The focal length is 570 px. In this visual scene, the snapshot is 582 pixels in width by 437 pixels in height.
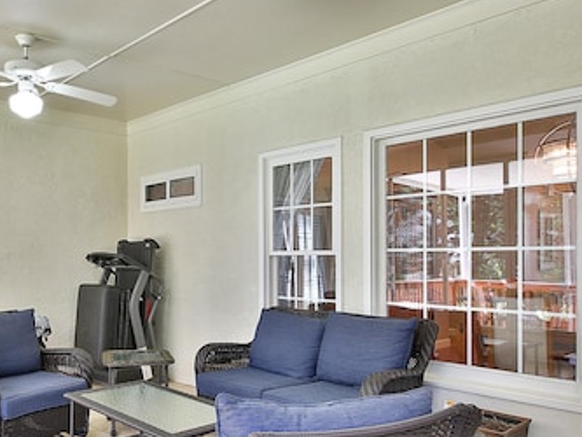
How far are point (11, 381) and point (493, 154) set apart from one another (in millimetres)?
3422

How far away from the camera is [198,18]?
3.76 m

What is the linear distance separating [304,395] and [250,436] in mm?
2231

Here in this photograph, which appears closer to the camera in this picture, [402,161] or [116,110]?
[402,161]

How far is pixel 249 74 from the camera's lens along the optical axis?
16.1 feet

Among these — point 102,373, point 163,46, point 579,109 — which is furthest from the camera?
point 102,373

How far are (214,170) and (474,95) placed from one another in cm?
240

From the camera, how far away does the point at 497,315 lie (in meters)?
3.78

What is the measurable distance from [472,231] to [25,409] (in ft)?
9.98

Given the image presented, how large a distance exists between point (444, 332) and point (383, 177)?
1164 mm

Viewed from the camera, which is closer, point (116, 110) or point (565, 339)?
point (565, 339)

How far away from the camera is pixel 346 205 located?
4.36m

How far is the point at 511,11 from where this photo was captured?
369cm

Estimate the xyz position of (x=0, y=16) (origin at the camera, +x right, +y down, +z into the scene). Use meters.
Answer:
(-1.85, -1.29, 3.46)

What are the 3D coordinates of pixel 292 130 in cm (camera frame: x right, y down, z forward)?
(-1, -70, 474)

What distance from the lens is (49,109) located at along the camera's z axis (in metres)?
5.52

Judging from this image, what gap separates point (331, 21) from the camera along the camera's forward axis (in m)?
3.95

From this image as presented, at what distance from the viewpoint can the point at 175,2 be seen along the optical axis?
3499 mm

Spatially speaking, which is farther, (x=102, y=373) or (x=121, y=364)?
(x=102, y=373)

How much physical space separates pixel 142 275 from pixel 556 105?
12.1ft

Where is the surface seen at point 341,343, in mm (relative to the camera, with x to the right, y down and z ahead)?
(310, 811, 3702)

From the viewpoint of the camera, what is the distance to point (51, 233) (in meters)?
5.53

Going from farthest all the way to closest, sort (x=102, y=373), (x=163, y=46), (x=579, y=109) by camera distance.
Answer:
(x=102, y=373), (x=163, y=46), (x=579, y=109)
